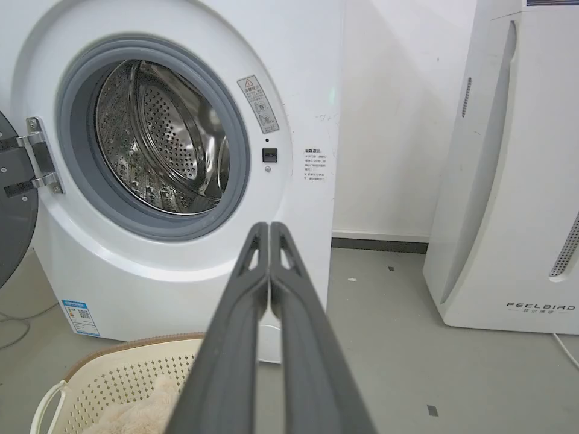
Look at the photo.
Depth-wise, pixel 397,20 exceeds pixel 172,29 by 371 mm.
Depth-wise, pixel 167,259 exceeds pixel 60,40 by 159 mm.
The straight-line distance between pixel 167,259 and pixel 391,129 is 694 mm.
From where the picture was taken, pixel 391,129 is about 870 mm away.
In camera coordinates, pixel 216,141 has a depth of 820 mm.
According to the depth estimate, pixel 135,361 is 537 mm from the camera.
